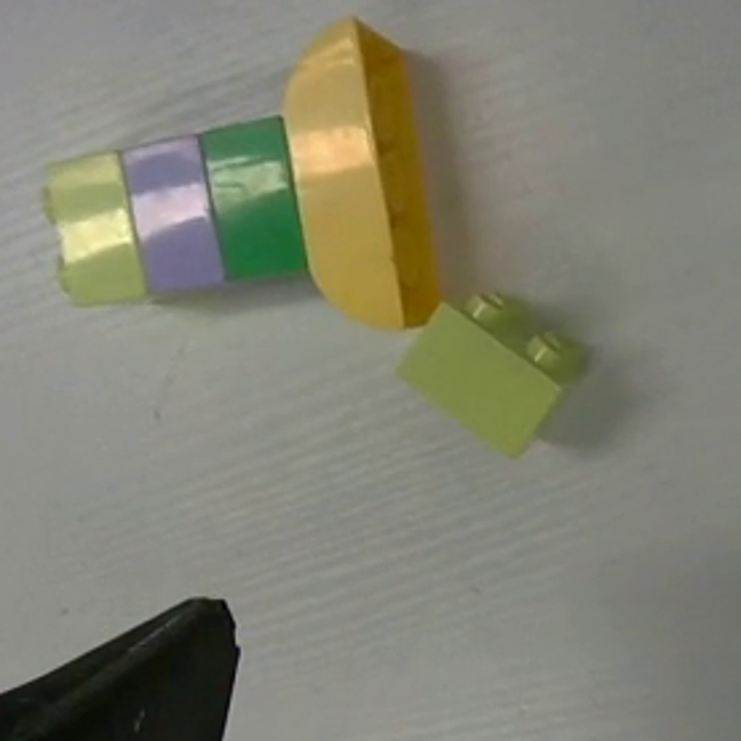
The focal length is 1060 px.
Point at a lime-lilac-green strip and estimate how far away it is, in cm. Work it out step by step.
Pixel: (247, 159)
Edges: (241, 123), (266, 276)
Size in pixels = sqrt((266 - 241)^2 + (276 - 123)^2) = 155 px
Physical size: about 3.2 cm
Distance = focal length * physical size / size in pixels = 1060 * 3.2 / 155 = 21.9 cm
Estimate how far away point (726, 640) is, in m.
0.25
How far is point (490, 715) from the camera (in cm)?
26.5
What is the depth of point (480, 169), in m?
0.24
